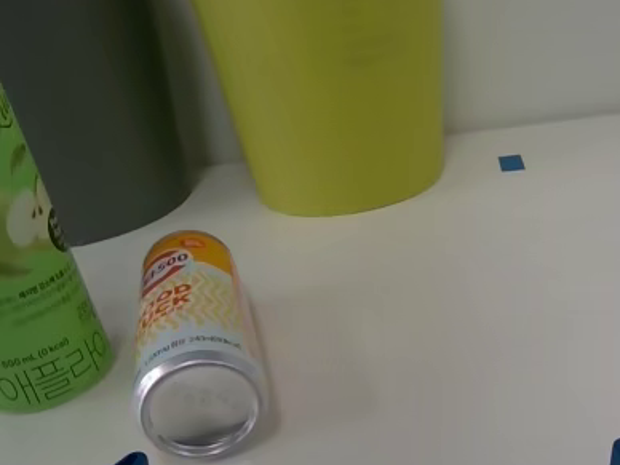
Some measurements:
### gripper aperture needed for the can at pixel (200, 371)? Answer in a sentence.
The can at pixel (200, 371) has a width of 4.9 centimetres.

